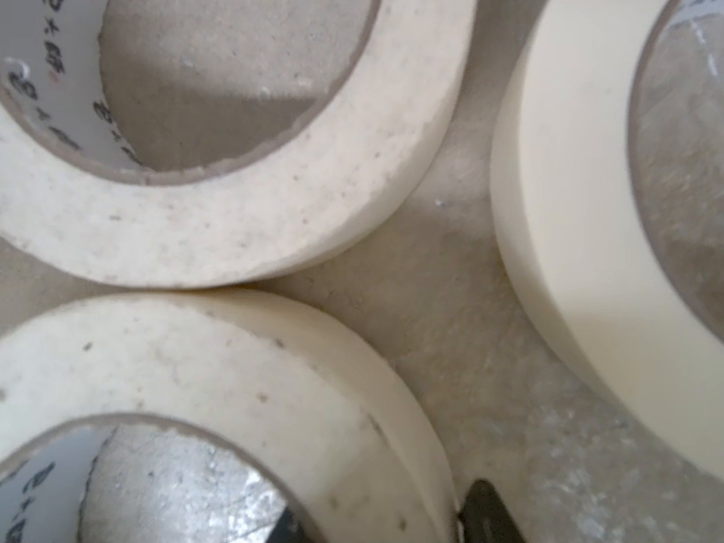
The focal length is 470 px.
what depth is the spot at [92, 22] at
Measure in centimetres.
12.1 cm
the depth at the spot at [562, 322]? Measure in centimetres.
8.1 cm
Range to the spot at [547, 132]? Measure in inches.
3.1 in
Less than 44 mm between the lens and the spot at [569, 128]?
No
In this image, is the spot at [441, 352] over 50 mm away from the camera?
Yes
